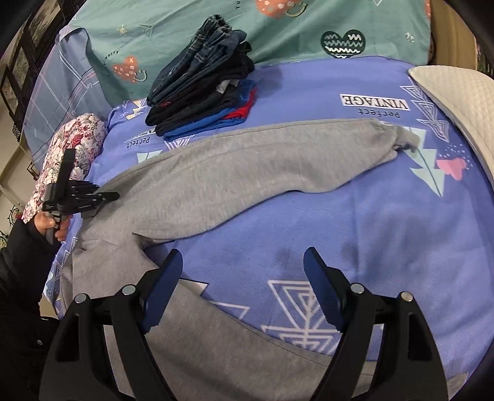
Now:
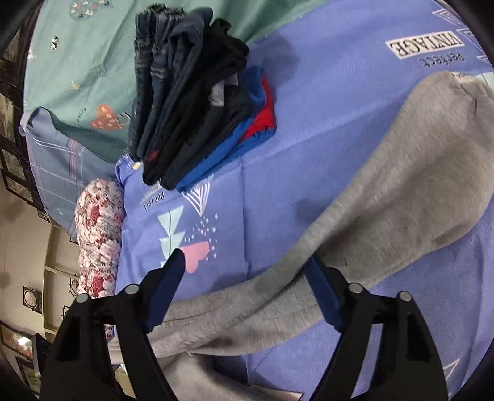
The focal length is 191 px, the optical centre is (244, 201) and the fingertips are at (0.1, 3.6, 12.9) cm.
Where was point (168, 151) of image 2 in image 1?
[175, 105]
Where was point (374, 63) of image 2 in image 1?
[325, 102]
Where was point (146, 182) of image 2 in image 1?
[146, 121]
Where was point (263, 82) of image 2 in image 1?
[252, 91]
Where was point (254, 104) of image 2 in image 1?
[240, 100]
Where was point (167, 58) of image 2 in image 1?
[209, 53]
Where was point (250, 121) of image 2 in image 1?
[233, 110]
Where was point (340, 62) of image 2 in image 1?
[304, 95]
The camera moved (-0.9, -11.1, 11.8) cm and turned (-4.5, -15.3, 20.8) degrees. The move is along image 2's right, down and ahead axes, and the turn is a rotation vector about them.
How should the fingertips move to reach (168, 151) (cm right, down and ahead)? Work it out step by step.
In image 1: (175, 105)
Lens distortion: too large to triangulate
Depth ≈ 25.6 cm
Right of the camera ≈ -11.1 cm
Down from the camera ≈ -7.3 cm
Offset = (right, down, depth) - fingertips = (-11.1, -7.3, 25.6) - (0.1, 3.6, 12.9) = (-11.2, -10.9, 12.7) cm
Between the fingers? no
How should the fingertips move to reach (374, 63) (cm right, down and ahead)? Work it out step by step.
In image 1: (325, 102)
Lens distortion: too large to triangulate
Depth ≈ 15.1 cm
Right of the camera ≈ 16.5 cm
Down from the camera ≈ -17.6 cm
Offset = (right, down, depth) - fingertips = (16.5, -17.6, 15.1) - (0.1, 3.6, 12.9) = (16.4, -21.2, 2.2) cm
Between the fingers? no
